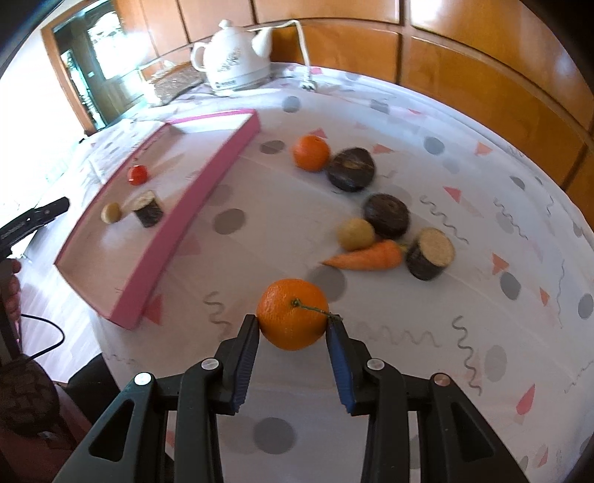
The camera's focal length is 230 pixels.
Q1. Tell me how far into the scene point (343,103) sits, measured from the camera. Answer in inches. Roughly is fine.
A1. 12 in

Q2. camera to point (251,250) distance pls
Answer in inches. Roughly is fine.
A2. 7 in

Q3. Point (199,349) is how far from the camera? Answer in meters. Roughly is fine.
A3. 0.14 m

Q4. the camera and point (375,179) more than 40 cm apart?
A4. no

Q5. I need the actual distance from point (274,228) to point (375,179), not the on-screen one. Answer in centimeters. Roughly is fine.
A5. 12 cm

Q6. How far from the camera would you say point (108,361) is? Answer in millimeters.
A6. 139 mm

